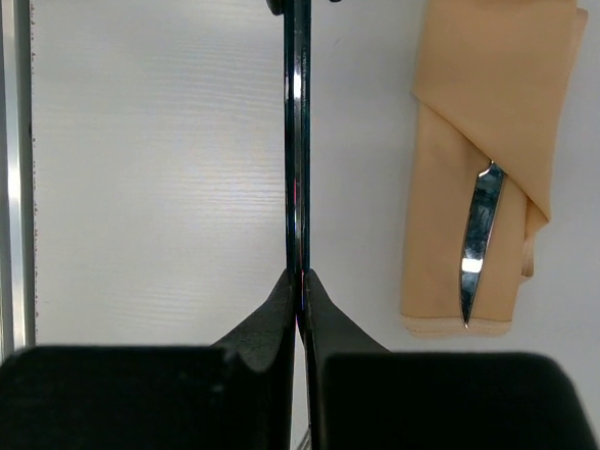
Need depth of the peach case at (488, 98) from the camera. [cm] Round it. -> 26 cm
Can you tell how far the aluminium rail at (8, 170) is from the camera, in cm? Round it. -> 30 cm
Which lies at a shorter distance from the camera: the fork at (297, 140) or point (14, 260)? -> The fork at (297, 140)
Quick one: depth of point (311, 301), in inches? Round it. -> 4 in
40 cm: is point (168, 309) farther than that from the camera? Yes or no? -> No
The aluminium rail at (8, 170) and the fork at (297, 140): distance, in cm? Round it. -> 28 cm
